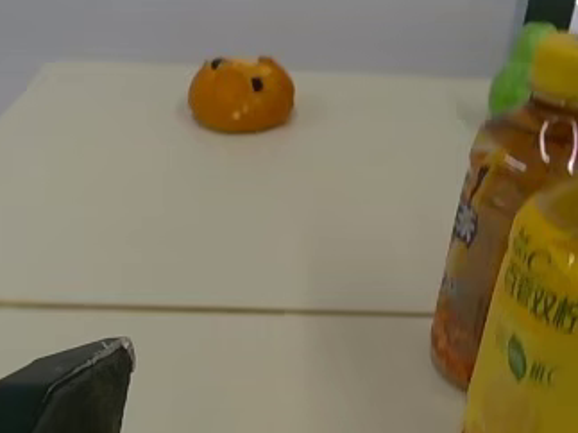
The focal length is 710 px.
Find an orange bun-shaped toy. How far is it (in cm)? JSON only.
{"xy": [238, 95], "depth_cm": 52.9}
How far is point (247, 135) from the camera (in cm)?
54.2
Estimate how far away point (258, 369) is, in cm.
32.6
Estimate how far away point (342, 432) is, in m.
0.297
